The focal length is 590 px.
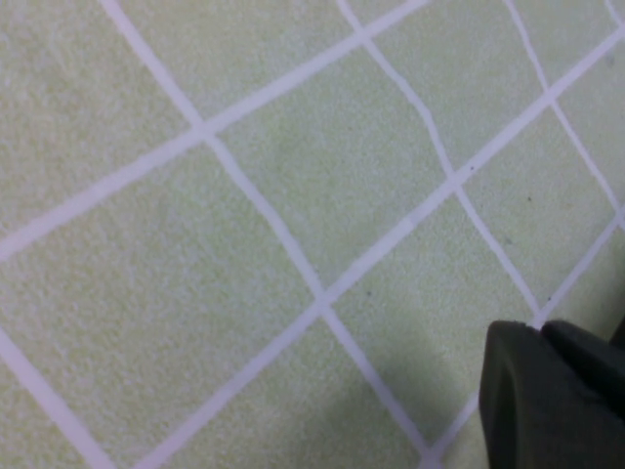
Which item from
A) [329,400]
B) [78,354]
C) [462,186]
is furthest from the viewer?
[462,186]

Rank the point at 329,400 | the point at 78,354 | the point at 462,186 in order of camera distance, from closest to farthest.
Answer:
the point at 78,354 → the point at 329,400 → the point at 462,186

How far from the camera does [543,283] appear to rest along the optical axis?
148 mm

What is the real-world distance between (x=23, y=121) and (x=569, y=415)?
0.298 ft

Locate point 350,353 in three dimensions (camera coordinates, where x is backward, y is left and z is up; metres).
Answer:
(-0.117, -0.008, -0.022)

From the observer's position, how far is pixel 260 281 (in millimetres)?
110

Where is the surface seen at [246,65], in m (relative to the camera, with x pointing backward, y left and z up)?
(-0.117, 0.012, 0.035)

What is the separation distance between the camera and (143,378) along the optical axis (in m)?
0.096

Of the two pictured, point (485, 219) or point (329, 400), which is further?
point (485, 219)

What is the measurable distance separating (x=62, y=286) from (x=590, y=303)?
0.422 feet

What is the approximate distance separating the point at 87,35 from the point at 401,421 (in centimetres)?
9.4

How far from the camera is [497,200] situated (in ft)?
0.477

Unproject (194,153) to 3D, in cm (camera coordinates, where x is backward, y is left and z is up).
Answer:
(-10.8, 2.1, 1.6)

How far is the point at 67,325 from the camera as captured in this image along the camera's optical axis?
0.092 meters

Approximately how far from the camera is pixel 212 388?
4.01 inches

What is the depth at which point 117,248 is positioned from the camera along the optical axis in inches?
3.85

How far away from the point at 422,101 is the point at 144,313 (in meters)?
0.080

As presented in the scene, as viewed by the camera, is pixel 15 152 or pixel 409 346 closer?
pixel 15 152

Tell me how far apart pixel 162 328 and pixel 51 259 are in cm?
2.1

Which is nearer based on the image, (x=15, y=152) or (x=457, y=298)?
(x=15, y=152)

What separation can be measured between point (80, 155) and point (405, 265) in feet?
0.225

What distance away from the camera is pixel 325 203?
4.71 inches

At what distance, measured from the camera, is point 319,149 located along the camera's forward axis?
0.398ft
